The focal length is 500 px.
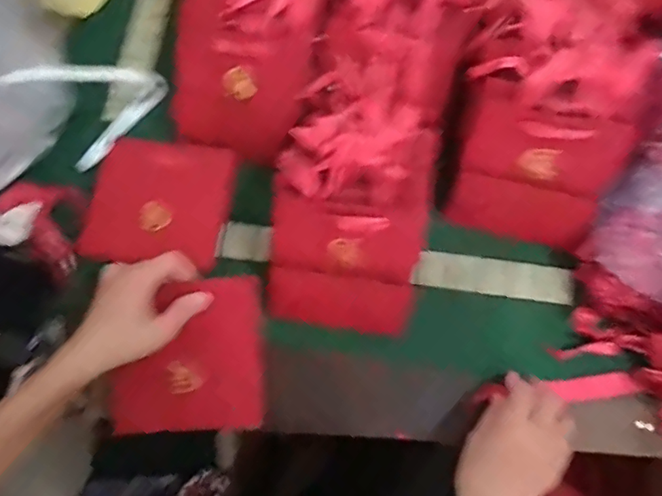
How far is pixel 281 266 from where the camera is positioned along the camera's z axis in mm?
503

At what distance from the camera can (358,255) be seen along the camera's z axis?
1.602 ft

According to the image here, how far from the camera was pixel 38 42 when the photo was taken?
23.55 inches

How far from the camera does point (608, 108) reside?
1.593 ft

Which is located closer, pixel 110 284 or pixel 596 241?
pixel 110 284

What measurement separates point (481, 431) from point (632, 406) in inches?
6.03

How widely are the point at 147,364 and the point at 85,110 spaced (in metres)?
0.326

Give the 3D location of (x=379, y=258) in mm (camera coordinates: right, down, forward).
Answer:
(46, 10, 490)

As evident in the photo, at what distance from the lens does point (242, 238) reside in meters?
0.562

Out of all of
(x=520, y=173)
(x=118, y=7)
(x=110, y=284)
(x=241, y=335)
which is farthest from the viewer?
(x=118, y=7)

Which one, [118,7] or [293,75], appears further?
[118,7]

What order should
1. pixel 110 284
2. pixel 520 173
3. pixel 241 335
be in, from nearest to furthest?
pixel 110 284 < pixel 241 335 < pixel 520 173

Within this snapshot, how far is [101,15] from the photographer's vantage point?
63.2cm

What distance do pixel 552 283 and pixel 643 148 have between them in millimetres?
155

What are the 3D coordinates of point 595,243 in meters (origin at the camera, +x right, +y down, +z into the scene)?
(0.266, -0.004, 0.533)

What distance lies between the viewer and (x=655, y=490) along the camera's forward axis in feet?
2.752

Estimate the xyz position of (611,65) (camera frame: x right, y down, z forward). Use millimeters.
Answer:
(261, -170, 493)

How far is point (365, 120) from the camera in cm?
53.0

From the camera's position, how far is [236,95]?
55.2 cm

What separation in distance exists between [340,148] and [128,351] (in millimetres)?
267

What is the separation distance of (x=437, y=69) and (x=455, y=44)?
4.7 cm

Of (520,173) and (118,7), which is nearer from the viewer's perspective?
(520,173)

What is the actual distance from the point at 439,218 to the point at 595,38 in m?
0.224
